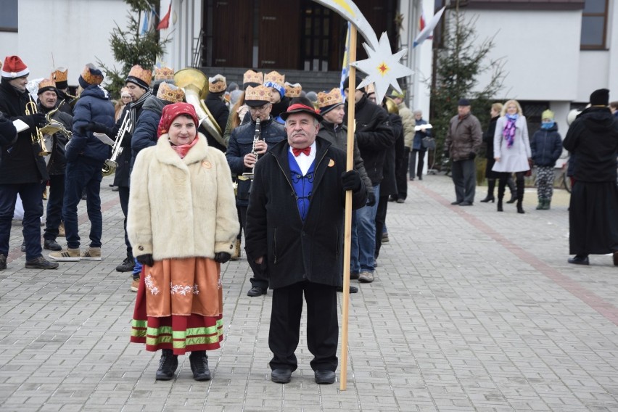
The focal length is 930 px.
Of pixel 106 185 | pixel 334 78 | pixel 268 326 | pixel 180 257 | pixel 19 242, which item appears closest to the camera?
pixel 180 257

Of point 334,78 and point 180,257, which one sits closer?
point 180,257

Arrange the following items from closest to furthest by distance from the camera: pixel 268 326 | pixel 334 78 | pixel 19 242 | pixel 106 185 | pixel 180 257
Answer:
1. pixel 180 257
2. pixel 268 326
3. pixel 19 242
4. pixel 106 185
5. pixel 334 78

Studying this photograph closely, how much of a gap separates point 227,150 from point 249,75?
122 cm

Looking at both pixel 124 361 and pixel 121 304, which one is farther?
pixel 121 304

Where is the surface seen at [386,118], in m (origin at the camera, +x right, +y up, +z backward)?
(0.80, 0.90, -9.54)

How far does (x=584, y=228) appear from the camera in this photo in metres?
11.2

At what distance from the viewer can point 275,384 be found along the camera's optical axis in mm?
5980

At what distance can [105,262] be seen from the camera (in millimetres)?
10516

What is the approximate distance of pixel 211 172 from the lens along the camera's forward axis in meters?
6.00

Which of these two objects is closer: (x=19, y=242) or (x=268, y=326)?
(x=268, y=326)

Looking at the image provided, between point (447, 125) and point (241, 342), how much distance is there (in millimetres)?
18909

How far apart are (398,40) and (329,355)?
21909mm

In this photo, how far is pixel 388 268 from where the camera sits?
10789mm

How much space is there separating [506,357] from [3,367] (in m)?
3.56

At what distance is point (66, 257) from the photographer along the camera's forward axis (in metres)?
10.5

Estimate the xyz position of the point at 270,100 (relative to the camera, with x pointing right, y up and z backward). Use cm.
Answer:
(-38, 103, -905)

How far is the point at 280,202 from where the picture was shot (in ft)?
19.9

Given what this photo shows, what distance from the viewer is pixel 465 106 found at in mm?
17750

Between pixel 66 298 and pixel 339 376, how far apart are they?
3.35 meters

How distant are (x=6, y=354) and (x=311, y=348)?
219 cm

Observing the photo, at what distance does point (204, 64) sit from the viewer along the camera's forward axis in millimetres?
28125

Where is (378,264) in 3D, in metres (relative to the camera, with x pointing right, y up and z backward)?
(0.83, -0.69, -11.03)
